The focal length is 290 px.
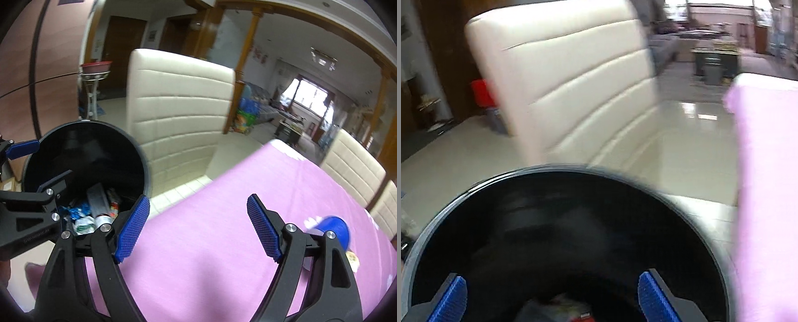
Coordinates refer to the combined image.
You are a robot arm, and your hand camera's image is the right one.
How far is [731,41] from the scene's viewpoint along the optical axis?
10.300ft

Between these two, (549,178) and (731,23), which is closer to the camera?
(549,178)

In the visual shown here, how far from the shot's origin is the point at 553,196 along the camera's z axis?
0.255 m

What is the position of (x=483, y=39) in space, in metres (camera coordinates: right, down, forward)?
(-0.126, -0.144, 0.289)

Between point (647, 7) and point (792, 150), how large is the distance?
240.89 inches

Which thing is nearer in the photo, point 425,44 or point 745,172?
point 745,172

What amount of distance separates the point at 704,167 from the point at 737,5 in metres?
4.834

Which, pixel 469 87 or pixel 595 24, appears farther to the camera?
pixel 469 87

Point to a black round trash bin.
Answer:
[506, 209]

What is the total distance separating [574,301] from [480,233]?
19.8 centimetres

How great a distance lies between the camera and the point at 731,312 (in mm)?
152

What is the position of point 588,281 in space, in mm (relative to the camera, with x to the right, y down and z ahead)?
(-12, 149, 332)

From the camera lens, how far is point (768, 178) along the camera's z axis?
0.865 ft

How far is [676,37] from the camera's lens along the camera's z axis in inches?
173.70

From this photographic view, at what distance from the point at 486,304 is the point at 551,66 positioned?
29.7 centimetres

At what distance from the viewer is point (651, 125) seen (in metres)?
0.627

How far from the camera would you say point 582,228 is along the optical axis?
27.7 centimetres

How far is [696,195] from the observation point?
1557 mm
